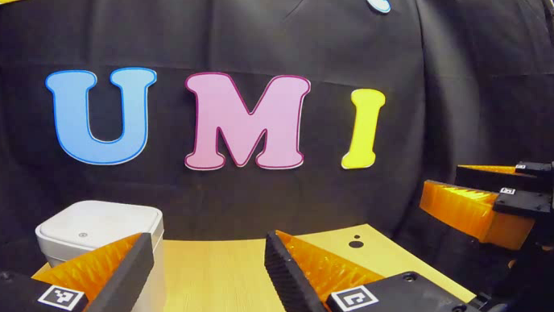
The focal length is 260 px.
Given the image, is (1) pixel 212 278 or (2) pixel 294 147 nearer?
(1) pixel 212 278

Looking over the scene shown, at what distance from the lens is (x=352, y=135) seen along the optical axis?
828mm

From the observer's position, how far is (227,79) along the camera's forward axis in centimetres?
66.7

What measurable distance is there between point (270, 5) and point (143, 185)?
73.3cm

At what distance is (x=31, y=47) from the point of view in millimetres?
438

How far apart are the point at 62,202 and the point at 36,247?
29.8cm

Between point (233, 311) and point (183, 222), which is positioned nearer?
point (233, 311)

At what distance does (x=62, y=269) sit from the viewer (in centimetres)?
7.6

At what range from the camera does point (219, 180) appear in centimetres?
75.7

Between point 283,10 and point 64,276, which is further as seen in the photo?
point 283,10

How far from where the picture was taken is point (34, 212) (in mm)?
580

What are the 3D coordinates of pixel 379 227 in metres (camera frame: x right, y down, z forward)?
(0.453, 0.349, 1.012)

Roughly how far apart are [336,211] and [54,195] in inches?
38.48

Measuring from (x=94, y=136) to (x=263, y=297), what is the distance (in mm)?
688

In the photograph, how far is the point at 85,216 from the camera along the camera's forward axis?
1.245ft

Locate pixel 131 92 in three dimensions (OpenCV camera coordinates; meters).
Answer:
(-0.389, -0.193, 0.596)

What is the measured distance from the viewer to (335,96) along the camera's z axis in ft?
2.541
